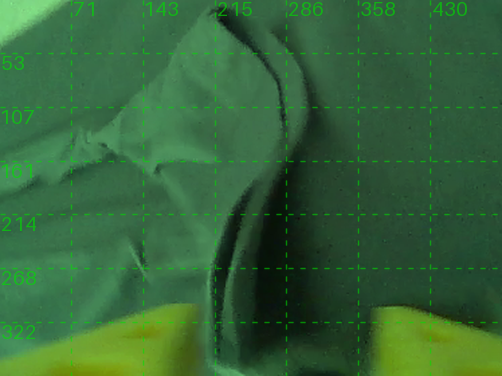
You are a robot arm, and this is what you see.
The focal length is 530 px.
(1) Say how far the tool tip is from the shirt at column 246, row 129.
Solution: 14 centimeters in a straight line.
